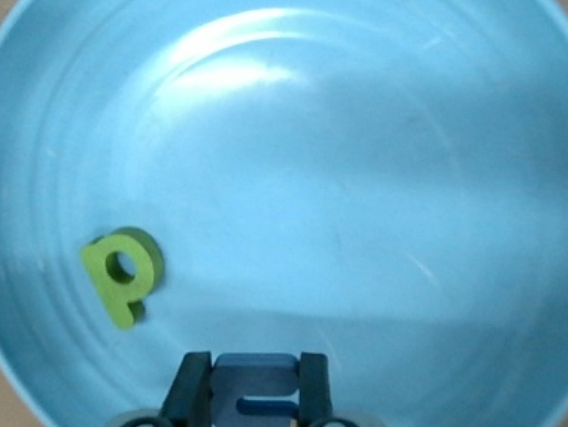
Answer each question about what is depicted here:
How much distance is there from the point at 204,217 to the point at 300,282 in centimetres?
3.8

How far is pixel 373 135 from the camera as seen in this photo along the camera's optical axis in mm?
179

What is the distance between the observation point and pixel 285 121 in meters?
0.181

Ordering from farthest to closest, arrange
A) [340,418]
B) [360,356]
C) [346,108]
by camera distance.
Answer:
[360,356]
[346,108]
[340,418]

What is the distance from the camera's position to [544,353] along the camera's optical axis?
0.177m

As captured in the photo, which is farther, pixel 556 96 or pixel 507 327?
pixel 507 327

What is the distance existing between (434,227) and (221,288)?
0.242 ft

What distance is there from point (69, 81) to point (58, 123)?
0.014m

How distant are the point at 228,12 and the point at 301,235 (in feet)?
0.241

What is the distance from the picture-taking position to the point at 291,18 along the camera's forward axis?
0.172m

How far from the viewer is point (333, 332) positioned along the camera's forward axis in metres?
0.197

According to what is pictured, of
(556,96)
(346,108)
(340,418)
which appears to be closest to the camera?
(340,418)

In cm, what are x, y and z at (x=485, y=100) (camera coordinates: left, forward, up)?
(-6.0, 17.1, 3.4)

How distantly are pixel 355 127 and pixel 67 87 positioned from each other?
91 mm

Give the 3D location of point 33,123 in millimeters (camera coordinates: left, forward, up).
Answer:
(79, 182, 29)

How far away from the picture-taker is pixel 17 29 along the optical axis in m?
0.160

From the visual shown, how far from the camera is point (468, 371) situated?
0.191m

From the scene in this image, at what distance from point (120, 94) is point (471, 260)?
124mm

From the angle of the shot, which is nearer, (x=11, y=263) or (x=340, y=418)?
(x=340, y=418)

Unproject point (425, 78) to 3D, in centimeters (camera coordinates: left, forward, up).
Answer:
(-4.3, 17.3, 4.1)

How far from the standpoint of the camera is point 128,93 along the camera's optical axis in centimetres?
18.3

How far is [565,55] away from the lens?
14.8 centimetres
